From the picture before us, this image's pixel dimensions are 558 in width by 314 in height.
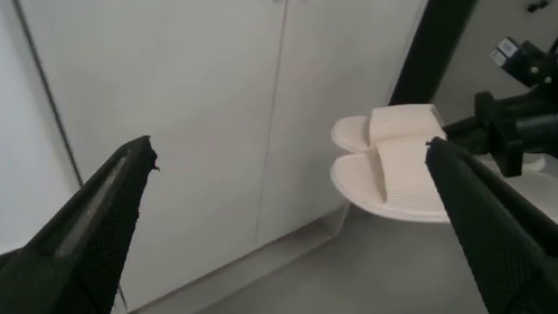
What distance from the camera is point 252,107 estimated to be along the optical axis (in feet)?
1.29

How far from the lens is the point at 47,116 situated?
255mm

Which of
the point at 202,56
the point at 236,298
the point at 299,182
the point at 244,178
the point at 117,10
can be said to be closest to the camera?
the point at 117,10

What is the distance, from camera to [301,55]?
15.70 inches

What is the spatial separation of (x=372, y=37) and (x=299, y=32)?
131mm

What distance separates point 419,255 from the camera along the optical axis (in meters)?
0.84

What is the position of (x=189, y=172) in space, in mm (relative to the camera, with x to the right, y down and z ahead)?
(-97, 17, 387)

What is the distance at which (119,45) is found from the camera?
26.2 centimetres

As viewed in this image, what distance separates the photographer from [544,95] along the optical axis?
0.921 feet

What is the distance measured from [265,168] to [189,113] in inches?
6.33

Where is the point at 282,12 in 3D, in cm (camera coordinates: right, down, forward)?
(0.3, -13.7, 34.8)

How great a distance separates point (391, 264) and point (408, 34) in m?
0.51

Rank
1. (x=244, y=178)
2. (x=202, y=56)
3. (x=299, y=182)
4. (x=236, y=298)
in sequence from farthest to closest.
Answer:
1. (x=236, y=298)
2. (x=299, y=182)
3. (x=244, y=178)
4. (x=202, y=56)

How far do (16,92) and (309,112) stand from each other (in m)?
0.32

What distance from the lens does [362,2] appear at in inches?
16.31

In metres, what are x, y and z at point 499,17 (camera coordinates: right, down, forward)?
(0.458, -0.291, 0.774)

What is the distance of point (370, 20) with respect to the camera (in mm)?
441

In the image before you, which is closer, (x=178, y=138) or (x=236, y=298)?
(x=178, y=138)

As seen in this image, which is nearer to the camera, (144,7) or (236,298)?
(144,7)

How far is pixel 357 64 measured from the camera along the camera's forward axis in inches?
18.67

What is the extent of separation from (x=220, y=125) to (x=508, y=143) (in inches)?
10.03

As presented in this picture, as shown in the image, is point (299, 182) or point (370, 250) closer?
point (299, 182)

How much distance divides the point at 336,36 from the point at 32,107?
1.018 ft
